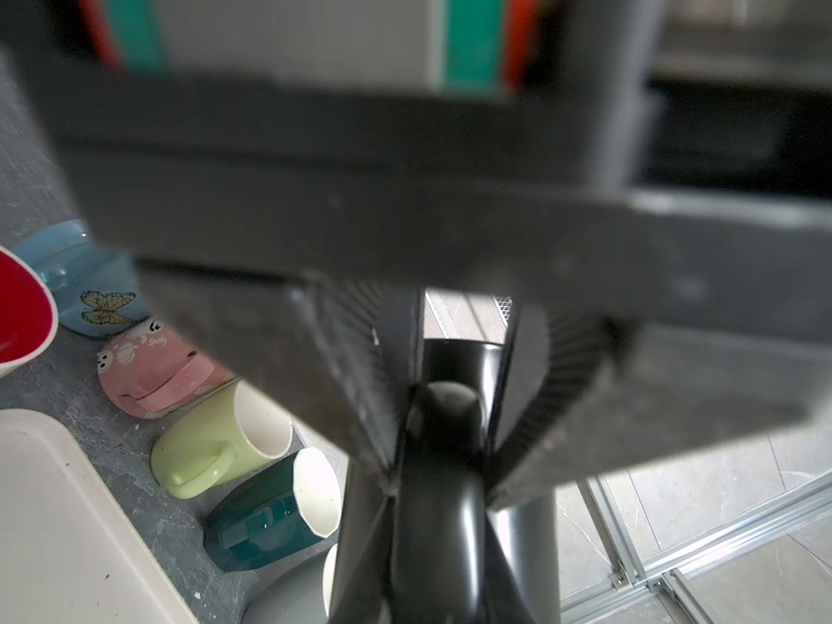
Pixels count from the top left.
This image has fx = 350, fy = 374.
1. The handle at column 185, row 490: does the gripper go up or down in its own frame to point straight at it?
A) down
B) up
A
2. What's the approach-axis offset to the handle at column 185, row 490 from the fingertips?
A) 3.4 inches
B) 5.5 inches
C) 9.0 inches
B
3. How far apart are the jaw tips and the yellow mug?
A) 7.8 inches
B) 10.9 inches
B
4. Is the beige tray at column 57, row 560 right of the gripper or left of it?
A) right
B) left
B
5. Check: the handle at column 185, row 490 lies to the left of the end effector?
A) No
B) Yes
B
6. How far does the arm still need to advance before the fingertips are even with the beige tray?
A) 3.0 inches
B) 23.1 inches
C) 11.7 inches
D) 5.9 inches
A
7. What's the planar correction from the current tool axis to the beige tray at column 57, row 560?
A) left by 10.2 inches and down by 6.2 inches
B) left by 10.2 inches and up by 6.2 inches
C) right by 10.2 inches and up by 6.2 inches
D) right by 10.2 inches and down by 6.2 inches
A
